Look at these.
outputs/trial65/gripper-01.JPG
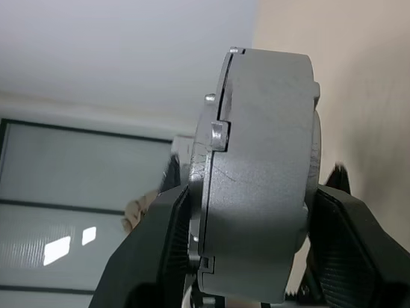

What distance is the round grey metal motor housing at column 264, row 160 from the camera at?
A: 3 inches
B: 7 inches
A: 3 inches
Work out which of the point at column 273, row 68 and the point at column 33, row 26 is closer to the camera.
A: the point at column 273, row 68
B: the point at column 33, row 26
A: the point at column 273, row 68
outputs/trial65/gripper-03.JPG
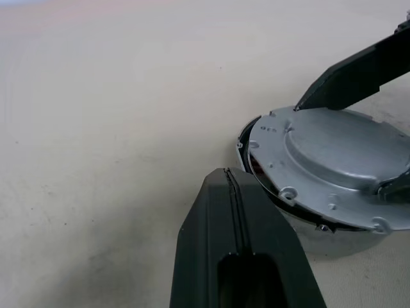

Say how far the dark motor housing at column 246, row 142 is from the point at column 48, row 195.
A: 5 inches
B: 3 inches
A: 5 inches
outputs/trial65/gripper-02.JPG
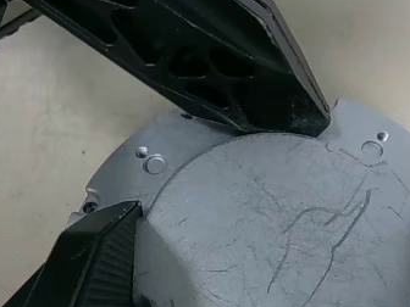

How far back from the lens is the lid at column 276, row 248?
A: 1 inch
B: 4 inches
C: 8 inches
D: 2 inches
B: 4 inches
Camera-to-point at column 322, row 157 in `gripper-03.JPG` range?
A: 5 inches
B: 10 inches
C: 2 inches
A: 5 inches
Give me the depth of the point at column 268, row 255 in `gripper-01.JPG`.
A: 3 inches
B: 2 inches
A: 3 inches
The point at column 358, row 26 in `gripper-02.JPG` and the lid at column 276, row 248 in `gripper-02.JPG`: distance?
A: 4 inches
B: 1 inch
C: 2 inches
A: 4 inches
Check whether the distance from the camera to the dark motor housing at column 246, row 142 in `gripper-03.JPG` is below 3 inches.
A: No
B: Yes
A: No
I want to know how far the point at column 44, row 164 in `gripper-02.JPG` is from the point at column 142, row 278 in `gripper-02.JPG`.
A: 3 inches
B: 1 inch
A: 3 inches
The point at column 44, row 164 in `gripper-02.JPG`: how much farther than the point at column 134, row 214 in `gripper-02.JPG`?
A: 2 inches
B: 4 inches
A: 2 inches
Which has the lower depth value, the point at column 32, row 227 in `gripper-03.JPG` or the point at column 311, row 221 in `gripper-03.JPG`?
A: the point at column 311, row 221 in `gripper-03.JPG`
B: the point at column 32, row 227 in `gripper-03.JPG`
A: the point at column 311, row 221 in `gripper-03.JPG`
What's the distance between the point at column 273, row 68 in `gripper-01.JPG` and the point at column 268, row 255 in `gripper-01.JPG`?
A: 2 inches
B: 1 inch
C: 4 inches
A: 2 inches
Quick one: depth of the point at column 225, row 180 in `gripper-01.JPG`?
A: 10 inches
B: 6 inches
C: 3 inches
C: 3 inches
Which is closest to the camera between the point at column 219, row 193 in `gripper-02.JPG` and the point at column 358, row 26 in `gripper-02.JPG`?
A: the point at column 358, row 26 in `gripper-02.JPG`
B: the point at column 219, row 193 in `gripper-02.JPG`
B: the point at column 219, row 193 in `gripper-02.JPG`
